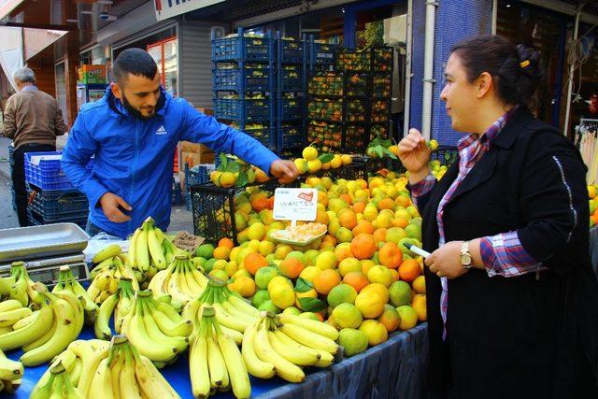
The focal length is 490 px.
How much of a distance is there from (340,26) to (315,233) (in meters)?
6.97

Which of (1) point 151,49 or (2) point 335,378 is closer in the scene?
(2) point 335,378

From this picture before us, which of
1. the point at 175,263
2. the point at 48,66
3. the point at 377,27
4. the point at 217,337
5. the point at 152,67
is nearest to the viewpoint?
the point at 217,337

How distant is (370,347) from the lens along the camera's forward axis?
213 centimetres

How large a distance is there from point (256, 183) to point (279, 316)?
1415 mm

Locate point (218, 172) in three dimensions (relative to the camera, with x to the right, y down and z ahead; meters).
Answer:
(-0.55, -0.18, 3.30)

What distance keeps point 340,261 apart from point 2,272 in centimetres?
167

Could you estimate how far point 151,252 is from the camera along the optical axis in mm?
2678

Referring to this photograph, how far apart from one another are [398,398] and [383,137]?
6081mm

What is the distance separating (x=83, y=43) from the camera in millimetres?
20469

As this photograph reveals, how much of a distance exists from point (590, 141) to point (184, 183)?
6738 millimetres

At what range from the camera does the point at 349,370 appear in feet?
6.36

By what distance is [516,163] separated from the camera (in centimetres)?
173

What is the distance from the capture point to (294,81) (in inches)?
337

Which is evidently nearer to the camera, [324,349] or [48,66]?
[324,349]

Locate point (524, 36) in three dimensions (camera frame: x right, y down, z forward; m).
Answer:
(3.59, -2.59, 7.79)

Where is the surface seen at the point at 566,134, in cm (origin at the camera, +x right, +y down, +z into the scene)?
(496, -121, 908)

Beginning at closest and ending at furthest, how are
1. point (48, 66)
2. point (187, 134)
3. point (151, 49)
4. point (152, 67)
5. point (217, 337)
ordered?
point (217, 337), point (152, 67), point (187, 134), point (151, 49), point (48, 66)

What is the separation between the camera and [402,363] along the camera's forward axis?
226 cm

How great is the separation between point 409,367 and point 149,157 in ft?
7.05

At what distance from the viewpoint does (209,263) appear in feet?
9.58

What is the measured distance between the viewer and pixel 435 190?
2.09 metres

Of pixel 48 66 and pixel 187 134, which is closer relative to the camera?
pixel 187 134
